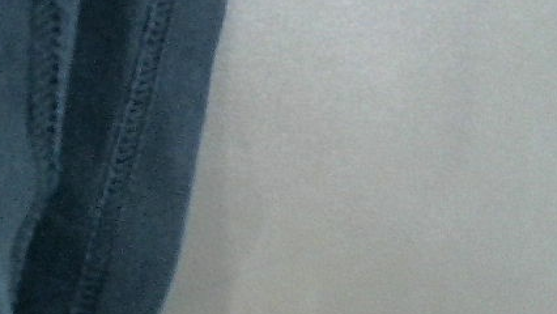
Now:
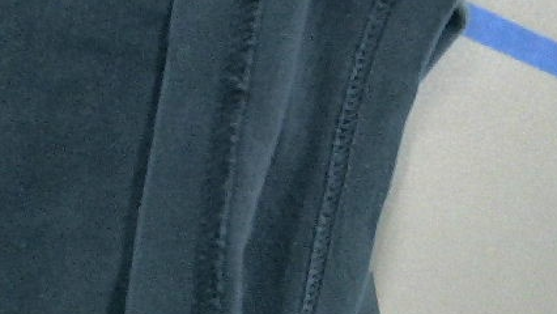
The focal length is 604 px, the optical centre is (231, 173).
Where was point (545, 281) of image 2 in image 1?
out of view
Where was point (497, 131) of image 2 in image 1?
out of view
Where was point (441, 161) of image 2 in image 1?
out of view
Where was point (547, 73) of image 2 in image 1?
out of view
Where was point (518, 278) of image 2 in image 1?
out of view
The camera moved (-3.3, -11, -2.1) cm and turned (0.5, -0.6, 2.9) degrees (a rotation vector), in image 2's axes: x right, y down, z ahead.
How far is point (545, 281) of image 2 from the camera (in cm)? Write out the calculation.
Same point in image 1: out of view, so can't triangulate
Depth ≈ 19.3 cm
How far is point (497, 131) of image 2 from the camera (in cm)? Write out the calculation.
Same point in image 1: out of view, so can't triangulate
Depth ≈ 18.4 cm
